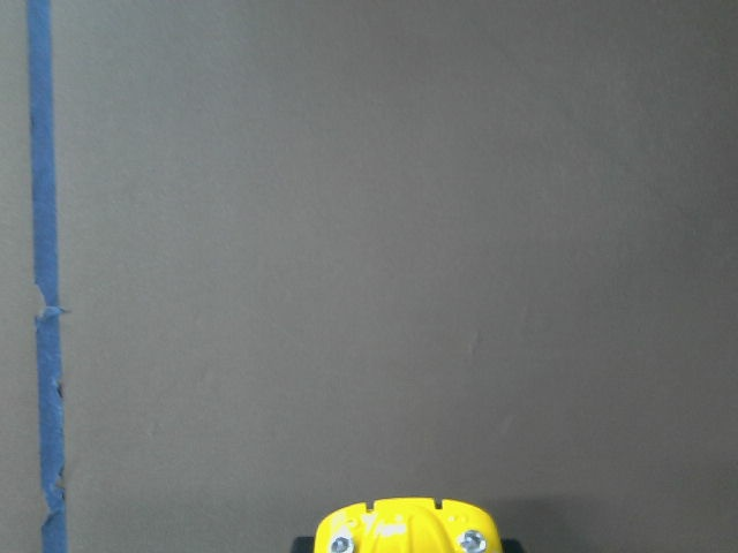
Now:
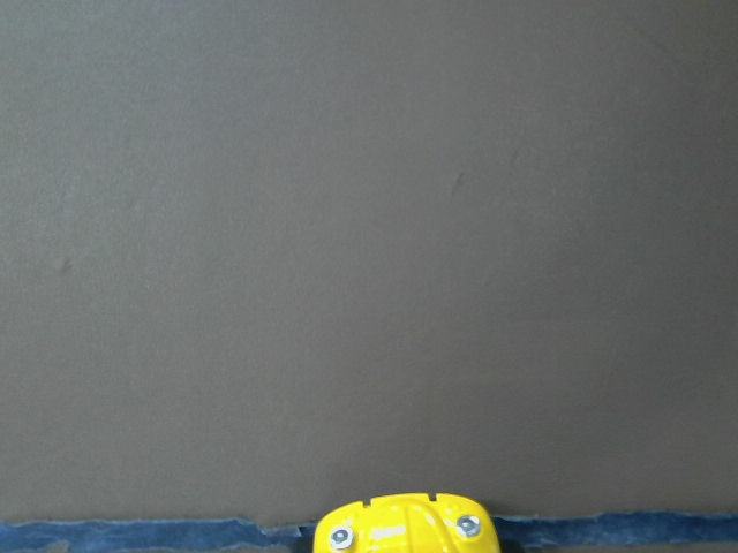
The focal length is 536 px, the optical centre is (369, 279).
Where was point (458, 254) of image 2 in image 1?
[481, 413]
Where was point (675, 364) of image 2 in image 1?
[683, 511]
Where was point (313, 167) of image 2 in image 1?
[351, 340]
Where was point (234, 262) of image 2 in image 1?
[289, 425]
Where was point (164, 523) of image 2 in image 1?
out of view
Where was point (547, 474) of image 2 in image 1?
out of view
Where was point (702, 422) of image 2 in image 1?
out of view
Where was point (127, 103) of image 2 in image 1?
[195, 290]
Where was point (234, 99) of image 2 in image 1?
[282, 282]
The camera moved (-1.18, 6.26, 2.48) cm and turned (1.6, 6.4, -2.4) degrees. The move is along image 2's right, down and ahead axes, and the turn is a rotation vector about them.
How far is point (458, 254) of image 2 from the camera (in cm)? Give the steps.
Same point in image 1: (481, 413)
Lens distortion: small
Corrected for the turn = (481, 413) rotated by (-1.6, -6.4, 2.4) degrees = (414, 430)
Parallax in y = 430 - 254 = 176 px
Pixels from centre = 430 - 279 = 151 px
Depth = (focal length × move down - pixels from centre × move ahead) / parallax = (536 × 6.26 - 151 × 2.48) / 176 = (3355.36 - 374.48) / 176 = 2980.88 / 176 = 16.9 cm
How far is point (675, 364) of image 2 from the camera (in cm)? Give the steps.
Same point in image 1: (683, 511)
Lens distortion: small
Corrected for the turn = (683, 511) rotated by (-1.6, -6.4, 2.4) degrees = (601, 527)
Parallax in y = 527 - 364 = 163 px
Pixels from centre = 527 - 279 = 248 px
Depth = (focal length × move down - pixels from centre × move ahead) / parallax = (536 × 6.26 - 248 × 2.48) / 163 = (3355.36 - 615.04) / 163 = 2740.32 / 163 = 16.8 cm
